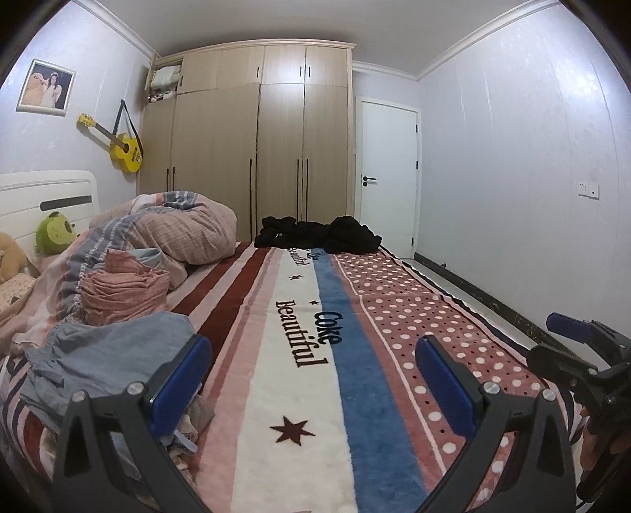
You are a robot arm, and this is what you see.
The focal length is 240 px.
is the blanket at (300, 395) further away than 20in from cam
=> No
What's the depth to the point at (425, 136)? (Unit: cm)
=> 246.8cm
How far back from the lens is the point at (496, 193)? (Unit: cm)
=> 150.0cm
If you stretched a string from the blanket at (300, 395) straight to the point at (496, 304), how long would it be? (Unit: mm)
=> 1938mm
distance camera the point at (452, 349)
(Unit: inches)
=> 15.9in
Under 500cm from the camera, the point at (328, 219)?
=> Yes
